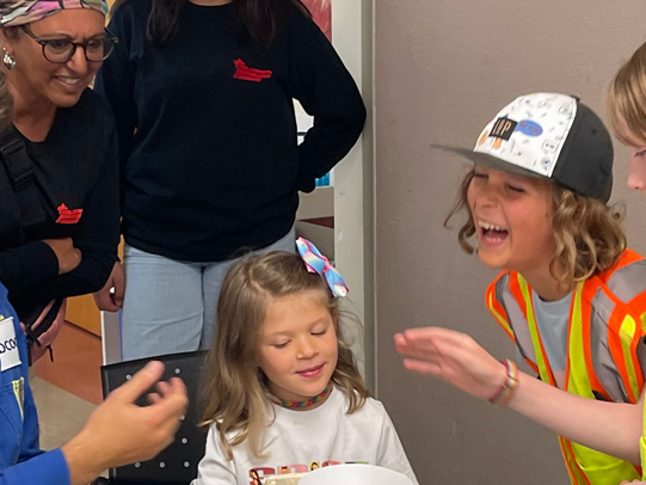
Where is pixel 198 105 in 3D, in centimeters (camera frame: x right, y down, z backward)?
(-31, -34, -308)

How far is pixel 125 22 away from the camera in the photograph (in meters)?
3.17

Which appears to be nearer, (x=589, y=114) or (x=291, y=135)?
(x=589, y=114)

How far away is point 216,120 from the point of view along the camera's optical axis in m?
3.09

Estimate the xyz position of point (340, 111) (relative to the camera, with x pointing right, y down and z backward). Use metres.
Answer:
(0.05, -0.34, -3.26)

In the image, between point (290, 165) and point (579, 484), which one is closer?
point (579, 484)

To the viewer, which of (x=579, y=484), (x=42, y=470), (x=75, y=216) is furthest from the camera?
(x=75, y=216)

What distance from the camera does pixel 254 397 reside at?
2.17m

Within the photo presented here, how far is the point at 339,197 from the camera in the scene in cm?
347

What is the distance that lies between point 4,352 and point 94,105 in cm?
95

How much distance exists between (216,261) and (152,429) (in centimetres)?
136

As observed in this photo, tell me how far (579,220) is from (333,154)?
4.62 feet

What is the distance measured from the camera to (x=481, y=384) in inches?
73.3

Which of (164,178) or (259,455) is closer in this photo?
(259,455)

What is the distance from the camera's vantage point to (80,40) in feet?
8.59

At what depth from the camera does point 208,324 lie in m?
3.20

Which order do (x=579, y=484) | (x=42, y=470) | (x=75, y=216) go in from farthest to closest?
(x=75, y=216), (x=579, y=484), (x=42, y=470)

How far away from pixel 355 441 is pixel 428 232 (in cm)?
110

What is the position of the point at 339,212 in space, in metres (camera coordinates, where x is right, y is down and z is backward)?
(0.05, -0.09, -3.47)

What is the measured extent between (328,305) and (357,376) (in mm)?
155

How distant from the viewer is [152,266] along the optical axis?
3125 mm

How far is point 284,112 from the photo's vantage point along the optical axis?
317cm

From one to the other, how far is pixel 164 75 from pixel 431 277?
86cm
